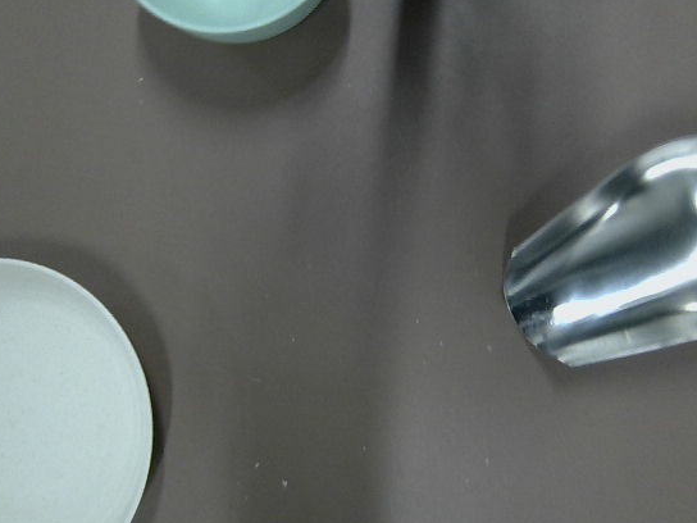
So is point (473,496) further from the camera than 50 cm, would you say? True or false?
False.
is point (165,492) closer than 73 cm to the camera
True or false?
True.
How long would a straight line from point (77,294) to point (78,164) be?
7.9 cm.
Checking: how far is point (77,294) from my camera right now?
34.2 cm.
